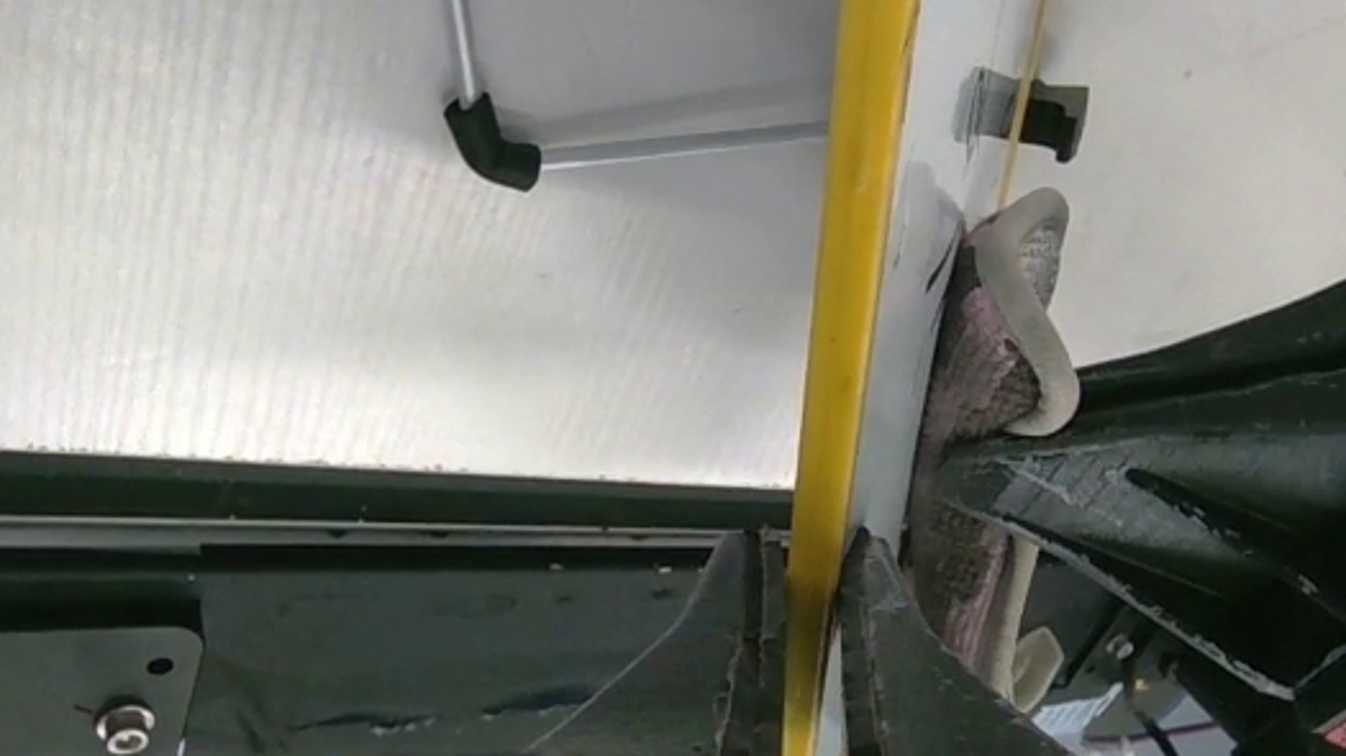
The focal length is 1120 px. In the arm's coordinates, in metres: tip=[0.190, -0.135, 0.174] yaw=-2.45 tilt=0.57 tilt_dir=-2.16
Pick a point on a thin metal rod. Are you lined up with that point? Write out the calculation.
Thin metal rod: pixel (473, 88)
Spot straight below the gripper: (471, 123)
Gap right in the picture ≈ 0.003 m
Gap up in the picture ≈ 0.008 m
Picture right, in the arm's axes = (cos(yaw), sin(yaw)) = (cos(-2.45), sin(-2.45)) = (-0.770, -0.638)
Picture up, in the arm's axes = (-sin(yaw), cos(yaw)) = (0.638, -0.770)
Move = gap right × picture right + gap up × picture up = 0.003 × (-0.770, -0.638) + 0.008 × (0.638, -0.770) = (0.003, -0.008) m
New position = tip + move = (0.190, -0.135) + (0.003, -0.008) = (0.193, -0.143) m
Distance to move = √(0.003² + (-0.008)²) = 0.009 m
Lined up (within 0.02 m)? 0.009 < 0.02, so yes
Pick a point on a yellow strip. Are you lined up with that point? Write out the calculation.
Yellow strip: pixel (857, 155)
Spot straight below the gripper: (471, 123)
Gap right in the picture ≈ -0.003 m
Gap up in the picture ≈ 0.066 m, after correcting for the viewing angle (in raw pixels, the point is below the landing spot)
Picture right, in the arm's axes = (cos(yaw), sin(yaw)) = (cos(-2.45), sin(-2.45)) = (-0.770, -0.638)
Picture up, in the arm's axes = (-sin(yaw), cos(yaw)) = (0.638, -0.770)
Move = gap right × picture right + gap up × picture up = -0.003 × (-0.770, -0.638) + 0.066 × (0.638, -0.770) = (0.044, -0.049) m
New position = tip + move = (0.190, -0.135) + (0.044, -0.049) = (0.234, -0.184) m
Distance to move = √(0.044² + (-0.049)²) = 0.066 m
Lined up (within 0.02 m)? 0.066 ≥ 0.02, so no
